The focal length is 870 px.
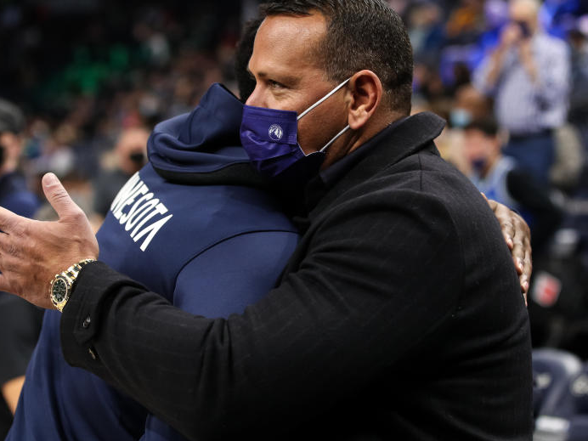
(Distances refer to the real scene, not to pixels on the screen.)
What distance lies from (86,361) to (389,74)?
28.3 inches

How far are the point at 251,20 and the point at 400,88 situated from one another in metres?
0.46

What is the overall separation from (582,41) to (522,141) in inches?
108

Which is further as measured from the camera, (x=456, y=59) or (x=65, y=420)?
(x=456, y=59)

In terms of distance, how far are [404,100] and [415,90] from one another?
769 cm

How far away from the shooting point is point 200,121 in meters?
1.68

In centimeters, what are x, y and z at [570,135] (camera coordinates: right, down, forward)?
(207, -64, 653)

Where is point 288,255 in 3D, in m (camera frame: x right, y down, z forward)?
(-0.01, 0.06, 1.46)

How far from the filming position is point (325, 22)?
1.50 m

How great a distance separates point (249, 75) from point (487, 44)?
24.5 ft

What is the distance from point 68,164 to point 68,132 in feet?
8.54

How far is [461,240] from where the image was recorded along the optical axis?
51.4 inches

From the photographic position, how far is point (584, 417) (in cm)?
390

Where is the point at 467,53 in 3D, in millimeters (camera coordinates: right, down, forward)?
(1914, -1843, 9614)

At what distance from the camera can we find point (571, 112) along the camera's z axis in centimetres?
883

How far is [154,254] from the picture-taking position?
4.86 feet

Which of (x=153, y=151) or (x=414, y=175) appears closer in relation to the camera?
(x=414, y=175)

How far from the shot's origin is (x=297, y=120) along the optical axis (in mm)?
1553

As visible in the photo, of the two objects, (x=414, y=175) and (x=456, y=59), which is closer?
(x=414, y=175)

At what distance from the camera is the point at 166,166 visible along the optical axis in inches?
63.4

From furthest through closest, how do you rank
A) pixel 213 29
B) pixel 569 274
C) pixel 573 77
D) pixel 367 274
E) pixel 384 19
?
pixel 213 29
pixel 573 77
pixel 569 274
pixel 384 19
pixel 367 274

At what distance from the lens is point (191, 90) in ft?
41.9

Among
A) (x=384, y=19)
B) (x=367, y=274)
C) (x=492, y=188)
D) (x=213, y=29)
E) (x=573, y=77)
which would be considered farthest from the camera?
(x=213, y=29)
